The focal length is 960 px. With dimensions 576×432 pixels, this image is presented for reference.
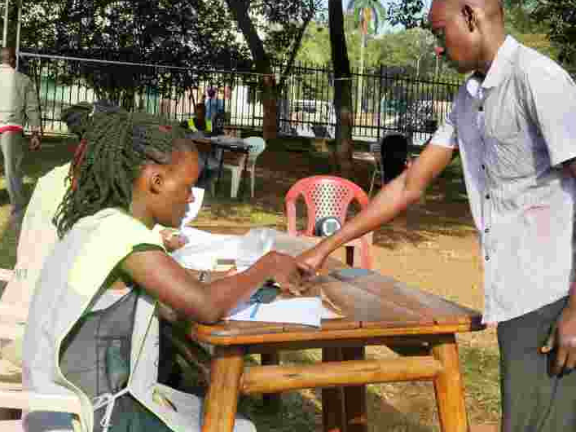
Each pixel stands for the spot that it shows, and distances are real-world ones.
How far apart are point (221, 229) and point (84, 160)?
291 cm

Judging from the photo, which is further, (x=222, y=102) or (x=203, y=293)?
(x=222, y=102)

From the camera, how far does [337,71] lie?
17333mm

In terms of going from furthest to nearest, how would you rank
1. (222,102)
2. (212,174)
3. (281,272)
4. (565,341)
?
(222,102) → (212,174) → (281,272) → (565,341)

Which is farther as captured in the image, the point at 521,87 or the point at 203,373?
the point at 203,373

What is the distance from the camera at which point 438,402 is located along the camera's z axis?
9.62ft

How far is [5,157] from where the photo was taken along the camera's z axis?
11.2 metres

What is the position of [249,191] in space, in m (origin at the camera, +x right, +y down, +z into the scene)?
(-0.63, -0.41, 15.82)

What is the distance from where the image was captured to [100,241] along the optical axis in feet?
8.14

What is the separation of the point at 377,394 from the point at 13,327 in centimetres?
262

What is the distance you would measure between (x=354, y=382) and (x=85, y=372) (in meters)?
0.79

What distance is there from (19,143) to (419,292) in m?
8.79

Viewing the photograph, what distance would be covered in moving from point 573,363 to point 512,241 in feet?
1.16

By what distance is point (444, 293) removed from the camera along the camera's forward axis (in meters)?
9.10

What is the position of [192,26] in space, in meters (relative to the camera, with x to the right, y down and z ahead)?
(-2.47, -4.91, 24.87)

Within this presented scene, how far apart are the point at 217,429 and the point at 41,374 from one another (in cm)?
48

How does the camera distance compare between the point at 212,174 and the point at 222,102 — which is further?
the point at 222,102

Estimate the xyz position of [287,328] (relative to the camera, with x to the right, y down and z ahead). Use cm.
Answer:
(0, 31, 264)

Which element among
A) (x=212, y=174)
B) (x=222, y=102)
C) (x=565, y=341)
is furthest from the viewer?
(x=222, y=102)

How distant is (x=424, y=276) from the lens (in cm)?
992

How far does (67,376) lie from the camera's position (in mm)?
2521

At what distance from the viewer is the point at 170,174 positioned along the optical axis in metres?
2.69

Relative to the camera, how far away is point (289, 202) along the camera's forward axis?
640cm
